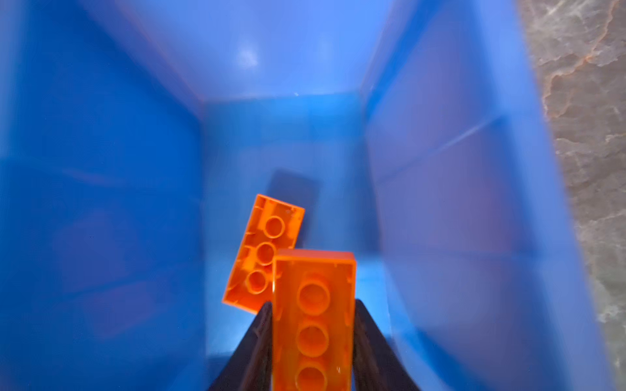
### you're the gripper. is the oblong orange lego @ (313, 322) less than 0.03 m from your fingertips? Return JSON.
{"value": true}

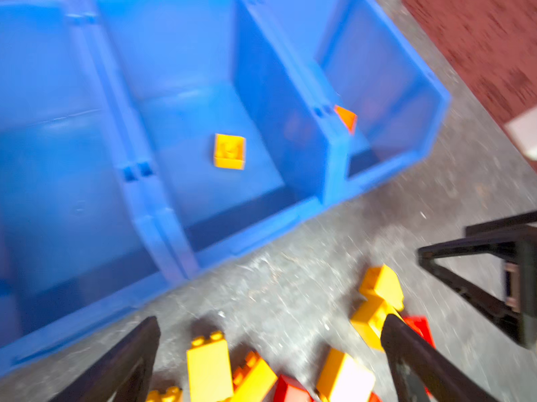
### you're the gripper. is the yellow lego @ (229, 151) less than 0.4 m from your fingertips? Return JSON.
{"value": true}

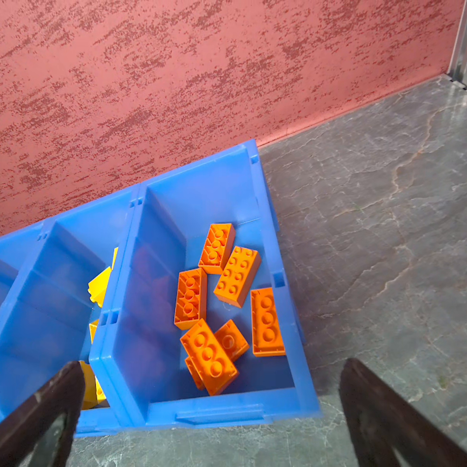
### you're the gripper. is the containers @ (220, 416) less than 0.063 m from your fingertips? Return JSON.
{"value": false}

